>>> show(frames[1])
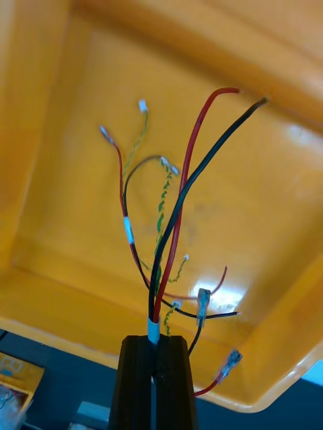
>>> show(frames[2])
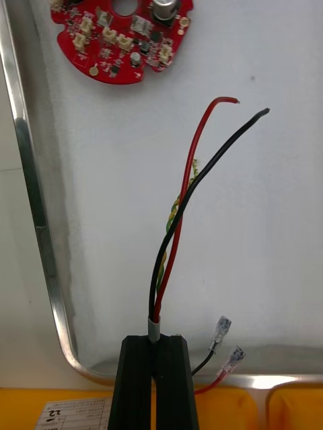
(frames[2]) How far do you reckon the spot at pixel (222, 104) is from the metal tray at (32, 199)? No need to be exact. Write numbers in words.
Sixteen centimetres.
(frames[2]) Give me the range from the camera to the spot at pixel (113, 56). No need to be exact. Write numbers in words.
Eighteen centimetres.
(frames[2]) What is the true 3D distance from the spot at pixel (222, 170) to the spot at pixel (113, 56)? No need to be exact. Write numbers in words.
Eleven centimetres.
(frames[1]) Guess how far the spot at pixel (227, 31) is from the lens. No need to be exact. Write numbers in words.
Fourteen centimetres.
